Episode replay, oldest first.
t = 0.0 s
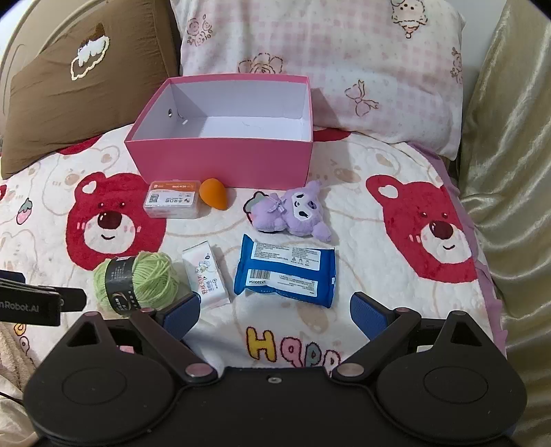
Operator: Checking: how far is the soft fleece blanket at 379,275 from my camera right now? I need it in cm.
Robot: 33.5
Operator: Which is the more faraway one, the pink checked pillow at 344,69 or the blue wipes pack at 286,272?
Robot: pink checked pillow
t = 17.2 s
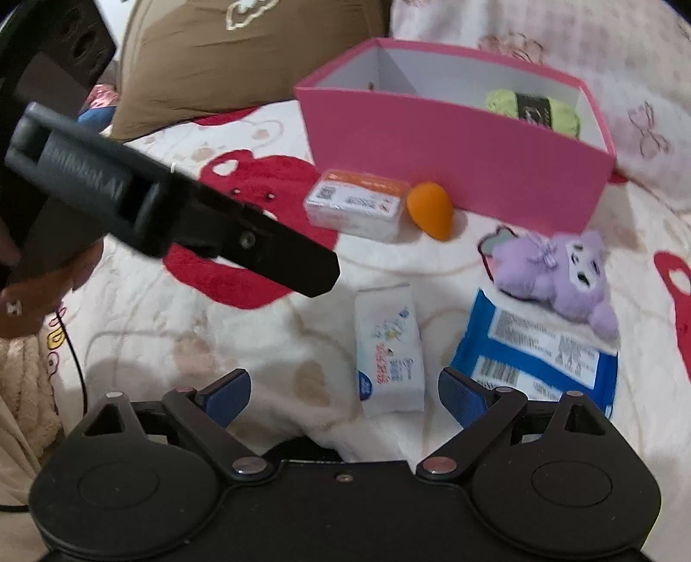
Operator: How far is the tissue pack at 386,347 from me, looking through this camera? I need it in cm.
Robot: 20.5
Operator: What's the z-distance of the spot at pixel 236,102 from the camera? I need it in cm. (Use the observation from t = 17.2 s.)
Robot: 46.5
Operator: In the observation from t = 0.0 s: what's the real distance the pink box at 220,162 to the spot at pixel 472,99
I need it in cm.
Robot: 78.0
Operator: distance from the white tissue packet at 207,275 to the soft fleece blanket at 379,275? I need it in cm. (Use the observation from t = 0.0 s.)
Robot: 23.3
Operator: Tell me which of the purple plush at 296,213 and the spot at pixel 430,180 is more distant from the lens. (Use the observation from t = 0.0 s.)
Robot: spot at pixel 430,180
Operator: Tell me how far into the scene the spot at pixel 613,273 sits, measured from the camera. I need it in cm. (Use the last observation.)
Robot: 21.9
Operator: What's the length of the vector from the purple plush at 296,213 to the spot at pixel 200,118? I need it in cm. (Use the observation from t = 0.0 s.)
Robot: 33.7
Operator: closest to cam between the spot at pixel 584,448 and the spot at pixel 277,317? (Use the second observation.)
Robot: spot at pixel 584,448
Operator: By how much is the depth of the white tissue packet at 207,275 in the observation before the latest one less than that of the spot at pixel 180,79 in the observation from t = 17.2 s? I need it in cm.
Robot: 13.3
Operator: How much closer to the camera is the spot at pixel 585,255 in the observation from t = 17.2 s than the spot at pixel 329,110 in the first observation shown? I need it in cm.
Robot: 26.6
